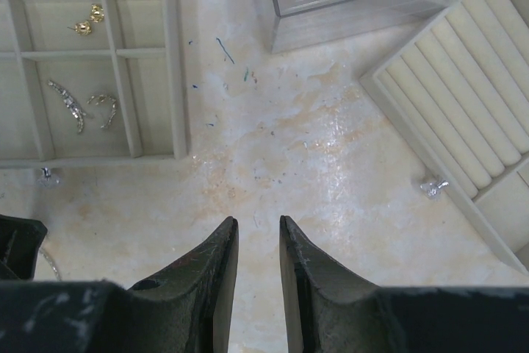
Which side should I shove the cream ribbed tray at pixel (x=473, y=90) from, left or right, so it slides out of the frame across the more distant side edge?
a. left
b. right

b

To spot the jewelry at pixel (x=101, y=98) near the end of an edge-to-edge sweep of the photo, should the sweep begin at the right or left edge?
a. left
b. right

b

